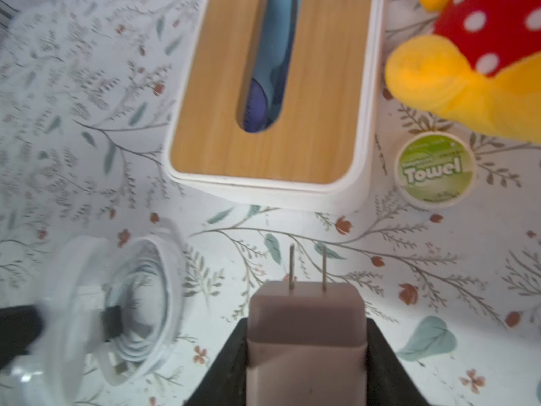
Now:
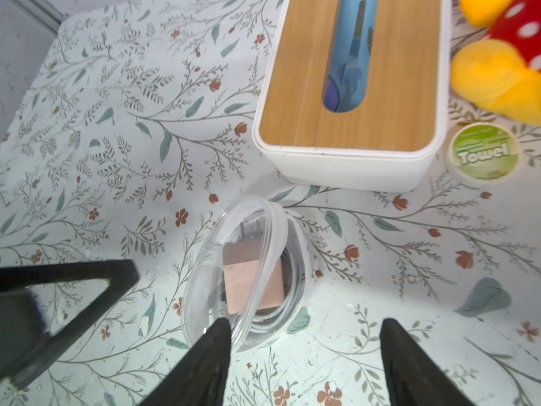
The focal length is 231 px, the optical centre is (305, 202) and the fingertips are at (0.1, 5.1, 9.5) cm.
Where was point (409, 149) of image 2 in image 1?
[324, 181]
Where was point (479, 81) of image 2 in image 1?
[414, 90]
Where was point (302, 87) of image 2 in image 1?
[216, 101]
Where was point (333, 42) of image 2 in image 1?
[254, 43]
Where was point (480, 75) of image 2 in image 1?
[412, 84]
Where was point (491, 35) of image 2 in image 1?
[434, 29]
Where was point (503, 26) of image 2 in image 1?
[448, 17]
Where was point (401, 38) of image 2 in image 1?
[325, 38]
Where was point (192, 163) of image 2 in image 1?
[134, 178]
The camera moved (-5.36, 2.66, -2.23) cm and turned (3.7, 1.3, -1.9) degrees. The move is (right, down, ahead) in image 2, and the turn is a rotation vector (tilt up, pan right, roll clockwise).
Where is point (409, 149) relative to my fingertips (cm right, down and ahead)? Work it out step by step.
Same point in image 1: (324, 181)
Lens distortion: small
With the camera's turn undone = (324, 181) rotated by (-3.7, -1.3, 1.9) degrees = (319, 197)
Parallax in x = 319 - 409 = -90 px
Pixels from centre = 319 - 305 = 14 px
Depth = (focal length × move right - pixels from centre × move ahead) / parallax = (231 × (-5.36) - 14 × (-2.23)) / (-90) = (-1238.16 - (-31.22)) / (-90) = -1206.94 / (-90) = 13.4 cm
Right of the camera ≈ 6.1 cm
Down from the camera ≈ -2.8 cm
From the fingertips = (right, down, depth) - fingertips = (6.1, -2.8, 13.4) - (0.1, 5.1, 9.5) = (6.0, -7.9, 3.9) cm
Would closing now pinch that exact spot? no
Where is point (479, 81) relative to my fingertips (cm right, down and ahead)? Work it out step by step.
Same point in image 1: (414, 90)
Lens distortion: small
With the camera's turn undone = (414, 90) rotated by (-3.7, -1.3, 1.9) degrees = (408, 112)
Parallax in x = 408 - 479 = -71 px
Pixels from centre = 408 - 305 = 103 px
Depth = (focal length × move right - pixels from centre × move ahead) / parallax = (231 × (-5.36) - 103 × (-2.23)) / (-71) = (-1238.16 - (-229.69)) / (-71) = -1008.47 / (-71) = 14.2 cm
Right of the camera ≈ 10.7 cm
Down from the camera ≈ -6.9 cm
From the fingertips = (right, down, depth) - fingertips = (10.7, -6.9, 14.2) - (0.1, 5.1, 9.5) = (10.6, -12.0, 4.7) cm
Would closing now pinch that exact spot? no
